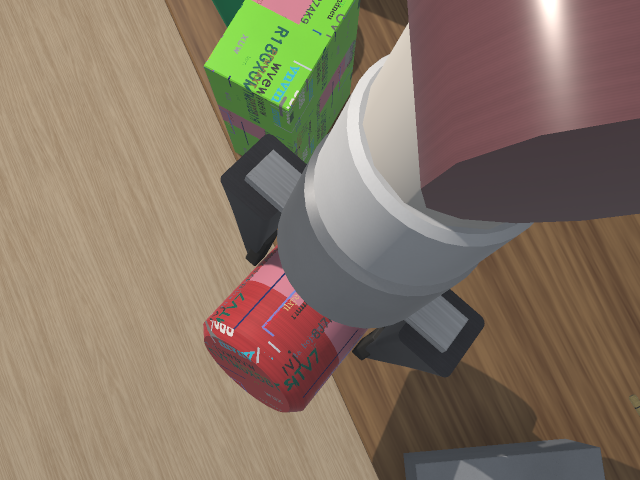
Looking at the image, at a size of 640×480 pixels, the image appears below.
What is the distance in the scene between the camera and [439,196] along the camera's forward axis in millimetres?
164

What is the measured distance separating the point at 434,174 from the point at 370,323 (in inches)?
6.23

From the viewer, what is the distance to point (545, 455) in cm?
49.1

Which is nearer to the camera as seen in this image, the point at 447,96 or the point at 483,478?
the point at 447,96

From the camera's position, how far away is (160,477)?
1.341 meters

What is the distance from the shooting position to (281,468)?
52.94 inches

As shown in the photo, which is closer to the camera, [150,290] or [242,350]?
[242,350]

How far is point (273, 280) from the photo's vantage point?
0.386m

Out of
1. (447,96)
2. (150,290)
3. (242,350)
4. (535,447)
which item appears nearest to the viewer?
(447,96)

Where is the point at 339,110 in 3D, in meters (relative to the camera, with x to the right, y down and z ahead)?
(0.017, -0.113, 0.611)

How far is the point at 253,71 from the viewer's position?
439 millimetres

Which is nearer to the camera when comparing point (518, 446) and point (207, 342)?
point (207, 342)

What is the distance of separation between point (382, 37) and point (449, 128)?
1.685ft

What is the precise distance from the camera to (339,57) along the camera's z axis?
49.5cm

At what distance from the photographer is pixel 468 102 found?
0.138 metres

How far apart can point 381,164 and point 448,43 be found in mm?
73

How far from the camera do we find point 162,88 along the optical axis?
1492 millimetres

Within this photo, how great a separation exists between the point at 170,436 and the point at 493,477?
0.982m

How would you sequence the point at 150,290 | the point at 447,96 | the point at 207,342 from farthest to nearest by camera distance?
the point at 150,290, the point at 207,342, the point at 447,96

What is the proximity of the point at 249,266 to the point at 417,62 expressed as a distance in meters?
1.275

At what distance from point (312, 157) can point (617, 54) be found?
0.527 ft

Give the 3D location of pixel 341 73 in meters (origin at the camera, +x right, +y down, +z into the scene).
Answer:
(0.016, -0.126, 0.532)

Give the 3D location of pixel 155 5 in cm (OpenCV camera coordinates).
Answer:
(-35.8, -51.0, 152.9)
